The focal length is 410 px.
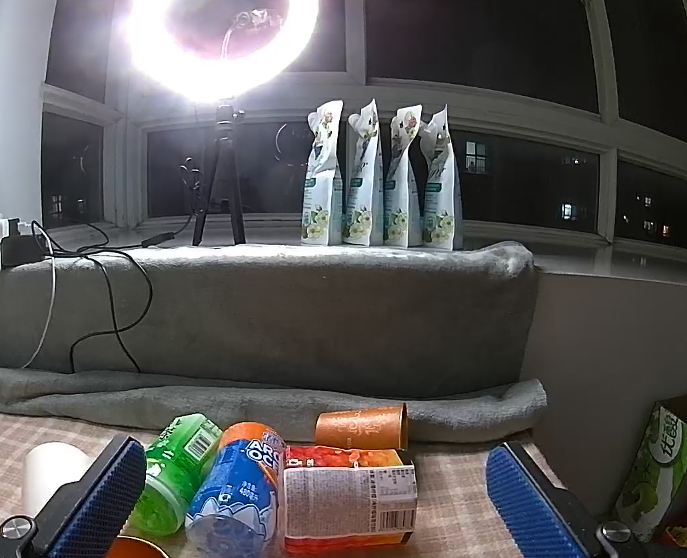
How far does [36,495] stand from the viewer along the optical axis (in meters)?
0.204

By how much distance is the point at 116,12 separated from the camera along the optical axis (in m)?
0.973

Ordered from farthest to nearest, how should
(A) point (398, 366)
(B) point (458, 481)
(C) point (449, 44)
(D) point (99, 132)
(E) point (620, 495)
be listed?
1. (C) point (449, 44)
2. (D) point (99, 132)
3. (E) point (620, 495)
4. (A) point (398, 366)
5. (B) point (458, 481)

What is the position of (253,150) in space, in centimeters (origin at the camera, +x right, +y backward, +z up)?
(-26.9, -120.2, 39.9)

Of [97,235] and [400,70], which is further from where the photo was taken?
[400,70]

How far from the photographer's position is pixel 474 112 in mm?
1157

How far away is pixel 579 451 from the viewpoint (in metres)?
0.510

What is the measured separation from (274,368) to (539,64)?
132.0 cm

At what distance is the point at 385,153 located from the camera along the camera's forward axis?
636mm

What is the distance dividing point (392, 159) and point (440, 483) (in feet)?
1.528

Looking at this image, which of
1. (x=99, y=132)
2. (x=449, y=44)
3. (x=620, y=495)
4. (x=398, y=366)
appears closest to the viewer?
(x=398, y=366)

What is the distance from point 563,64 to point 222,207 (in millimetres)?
1299

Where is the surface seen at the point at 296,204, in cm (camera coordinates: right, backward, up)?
(-14.1, -124.8, 23.2)

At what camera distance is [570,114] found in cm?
115.8

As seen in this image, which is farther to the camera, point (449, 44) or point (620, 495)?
point (449, 44)

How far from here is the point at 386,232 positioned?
2.094 ft

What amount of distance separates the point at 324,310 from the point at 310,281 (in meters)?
0.036

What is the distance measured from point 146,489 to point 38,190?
77.3cm

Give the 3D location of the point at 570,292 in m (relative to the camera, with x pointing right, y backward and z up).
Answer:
(0.287, -0.464, -0.010)

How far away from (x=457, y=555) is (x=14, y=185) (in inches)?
36.60

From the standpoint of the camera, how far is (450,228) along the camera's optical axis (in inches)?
23.95

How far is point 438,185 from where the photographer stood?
0.613m

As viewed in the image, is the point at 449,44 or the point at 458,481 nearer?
the point at 458,481
